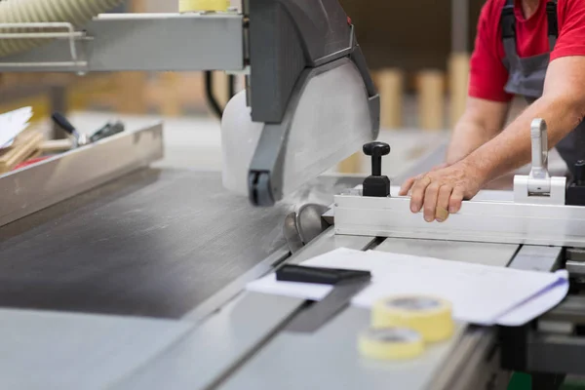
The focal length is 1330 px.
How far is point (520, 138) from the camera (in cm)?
215.3
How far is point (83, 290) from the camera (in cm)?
181.1
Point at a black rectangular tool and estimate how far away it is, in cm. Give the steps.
Location: (319, 275)
Edge pixels: (276, 274), (370, 276)
Size in the image = √((370 - 276)² + (276 - 274)²) = 94 px
Actual size ≈ 12.6 cm
Depth = focal length · actual size / size in the image = 1330 · 12.6 / 94 = 178.3 cm
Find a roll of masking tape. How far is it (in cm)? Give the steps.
Location: (415, 316)
Edge pixels: (372, 308), (453, 322)
Size in the image = √((453 - 372)² + (322 - 308)²) = 82 px
Actual size ≈ 9.7 cm
Depth = focal length · actual size / size in the image = 1330 · 9.7 / 82 = 157.3 cm
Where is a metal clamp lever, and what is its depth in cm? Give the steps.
Location: (539, 173)
Edge pixels: (538, 118), (540, 203)
Size in the image = √((540 - 538)² + (203 - 118)²) = 85 px
Actual size ≈ 12.4 cm
Depth = focal length · actual size / size in the image = 1330 · 12.4 / 85 = 194.0 cm
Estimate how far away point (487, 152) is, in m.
2.125
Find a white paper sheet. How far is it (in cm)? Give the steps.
Location: (435, 281)
Edge pixels: (251, 284), (561, 298)
Size in the image = √((561 - 251)² + (298 - 284)²) = 310 px
Actual size ≈ 40.9 cm
Depth = focal length · actual size / size in the image = 1330 · 40.9 / 310 = 175.5 cm
